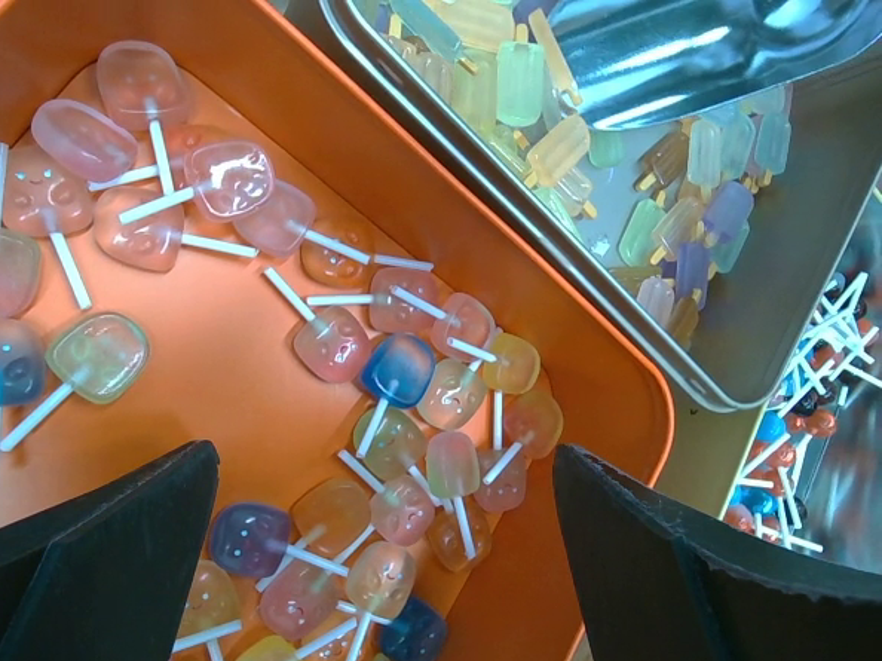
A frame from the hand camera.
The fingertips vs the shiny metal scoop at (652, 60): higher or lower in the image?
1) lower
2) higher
1

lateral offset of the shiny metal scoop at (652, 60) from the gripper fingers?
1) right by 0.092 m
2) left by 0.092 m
1

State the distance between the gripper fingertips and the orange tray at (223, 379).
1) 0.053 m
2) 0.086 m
1

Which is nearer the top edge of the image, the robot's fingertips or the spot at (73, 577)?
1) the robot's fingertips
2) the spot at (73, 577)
1

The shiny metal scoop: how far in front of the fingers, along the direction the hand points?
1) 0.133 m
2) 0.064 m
1

